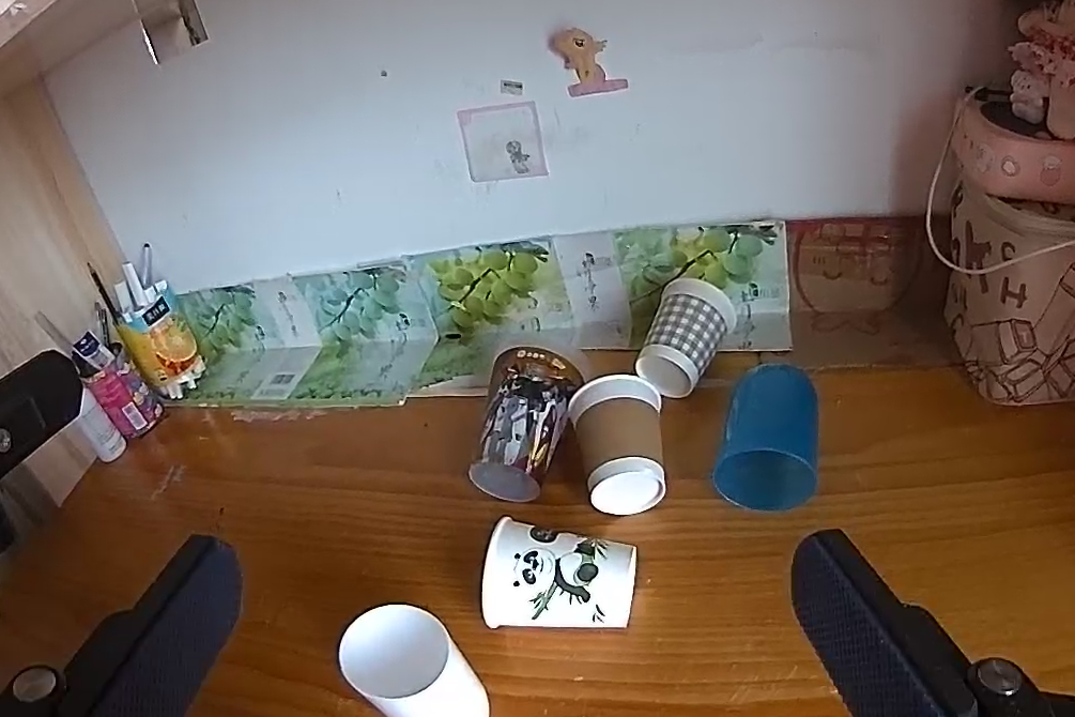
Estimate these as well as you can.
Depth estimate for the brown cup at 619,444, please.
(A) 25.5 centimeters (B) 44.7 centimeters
B

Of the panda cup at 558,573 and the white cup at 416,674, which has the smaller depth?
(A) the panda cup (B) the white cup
B

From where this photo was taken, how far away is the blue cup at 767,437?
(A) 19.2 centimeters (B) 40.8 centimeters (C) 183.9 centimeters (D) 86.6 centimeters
B

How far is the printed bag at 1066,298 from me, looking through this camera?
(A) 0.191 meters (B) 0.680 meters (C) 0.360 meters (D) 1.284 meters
C

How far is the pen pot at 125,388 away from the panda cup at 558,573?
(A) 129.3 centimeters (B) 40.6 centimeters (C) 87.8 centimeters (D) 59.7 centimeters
D

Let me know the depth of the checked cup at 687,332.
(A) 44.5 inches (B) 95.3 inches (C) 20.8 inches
C

